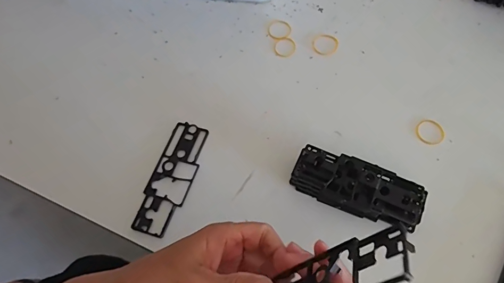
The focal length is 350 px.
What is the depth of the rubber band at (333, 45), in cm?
45.9
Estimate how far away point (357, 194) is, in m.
0.335
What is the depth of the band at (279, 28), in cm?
47.3
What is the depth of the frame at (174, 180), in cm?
37.4
